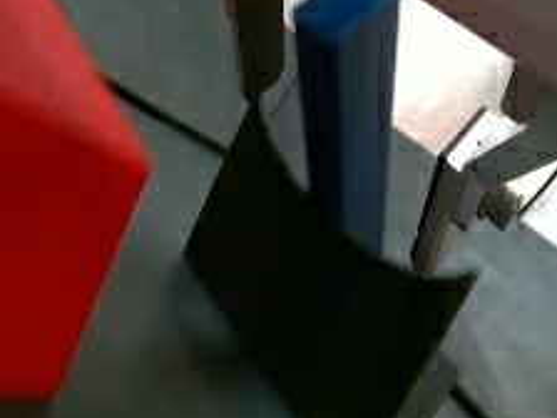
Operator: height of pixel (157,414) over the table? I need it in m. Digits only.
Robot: 0.00
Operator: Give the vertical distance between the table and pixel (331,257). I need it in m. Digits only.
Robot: 0.05
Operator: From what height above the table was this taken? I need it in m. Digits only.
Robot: 0.07
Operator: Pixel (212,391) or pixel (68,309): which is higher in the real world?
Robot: pixel (68,309)
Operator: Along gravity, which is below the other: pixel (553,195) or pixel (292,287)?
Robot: pixel (292,287)
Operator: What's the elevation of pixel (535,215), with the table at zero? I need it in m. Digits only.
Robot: 0.17
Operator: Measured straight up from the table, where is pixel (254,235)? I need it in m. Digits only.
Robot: 0.03
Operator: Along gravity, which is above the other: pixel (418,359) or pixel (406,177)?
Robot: pixel (406,177)
